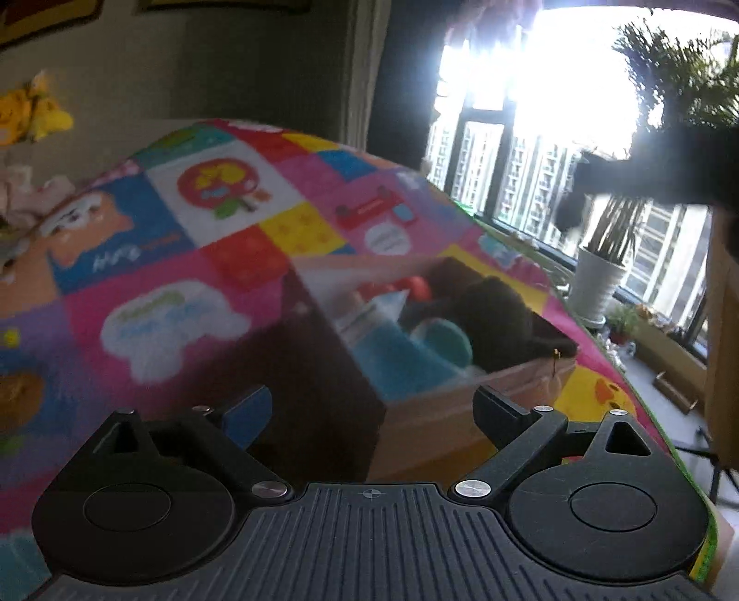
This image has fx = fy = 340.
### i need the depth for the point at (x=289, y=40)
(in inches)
41.8 inches.

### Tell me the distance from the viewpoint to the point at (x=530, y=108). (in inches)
89.4 inches.

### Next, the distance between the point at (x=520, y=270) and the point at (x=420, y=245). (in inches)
7.7 inches.

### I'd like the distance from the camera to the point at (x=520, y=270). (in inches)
23.5 inches.

